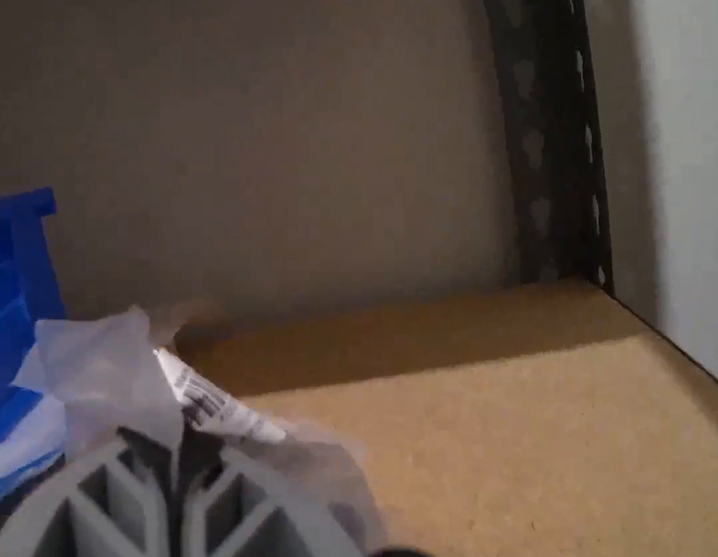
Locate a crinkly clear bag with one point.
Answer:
(141, 377)

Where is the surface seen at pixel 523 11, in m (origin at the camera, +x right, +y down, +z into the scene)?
(0.090, -0.140, 0.356)

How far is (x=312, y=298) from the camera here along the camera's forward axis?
408 millimetres

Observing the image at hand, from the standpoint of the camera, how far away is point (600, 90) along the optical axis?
38.6 centimetres

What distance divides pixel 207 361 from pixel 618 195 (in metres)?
0.256

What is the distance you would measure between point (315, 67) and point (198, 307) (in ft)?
0.529

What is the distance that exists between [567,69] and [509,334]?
14.0 centimetres

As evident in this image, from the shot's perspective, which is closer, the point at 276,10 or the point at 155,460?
the point at 155,460

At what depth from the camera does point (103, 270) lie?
0.391 meters

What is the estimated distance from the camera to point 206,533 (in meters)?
0.093

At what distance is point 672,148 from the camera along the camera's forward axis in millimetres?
399

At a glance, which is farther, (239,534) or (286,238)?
(286,238)

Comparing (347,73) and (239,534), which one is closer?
(239,534)

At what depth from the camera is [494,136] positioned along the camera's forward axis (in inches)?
15.24

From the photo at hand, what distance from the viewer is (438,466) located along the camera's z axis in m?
0.241

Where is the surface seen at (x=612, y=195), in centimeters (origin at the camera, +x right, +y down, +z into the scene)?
(14.9, -4.8, 40.5)

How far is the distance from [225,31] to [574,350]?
0.799 feet

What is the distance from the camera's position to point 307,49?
0.362m
